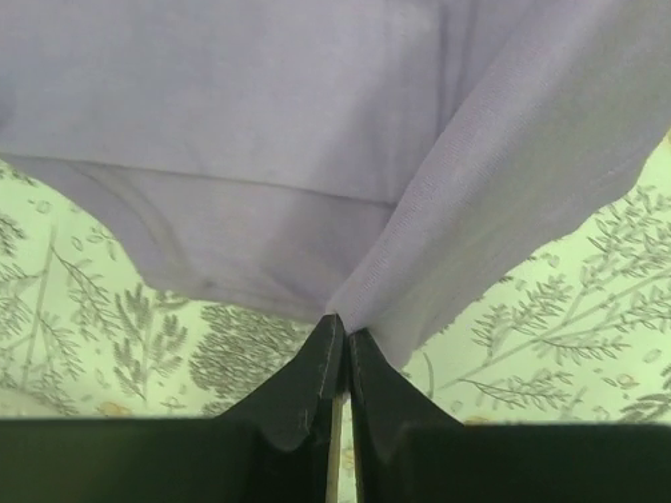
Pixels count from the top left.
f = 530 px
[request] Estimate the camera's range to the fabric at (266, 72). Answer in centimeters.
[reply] Approximately 19.9 cm.
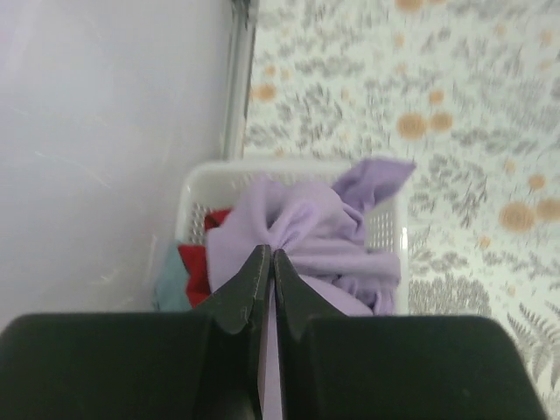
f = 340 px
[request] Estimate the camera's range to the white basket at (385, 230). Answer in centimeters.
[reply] Approximately 38.6 cm.
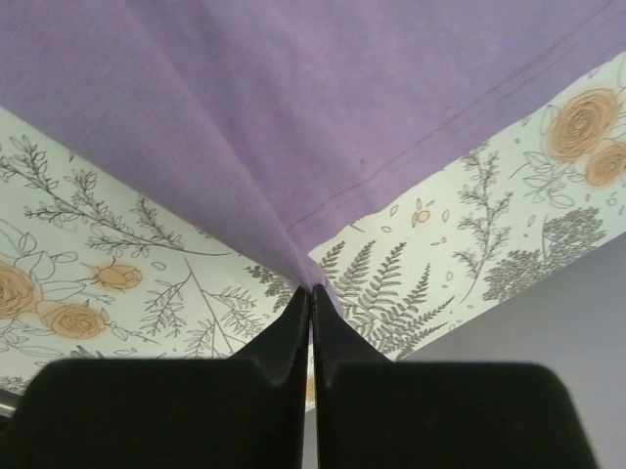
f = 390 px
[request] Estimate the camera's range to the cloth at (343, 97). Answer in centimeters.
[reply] Approximately 16.0 cm.
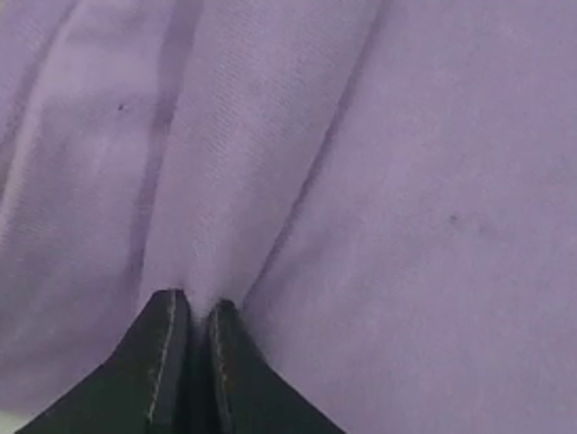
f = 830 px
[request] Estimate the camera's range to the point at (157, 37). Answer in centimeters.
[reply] Approximately 15.7 cm.
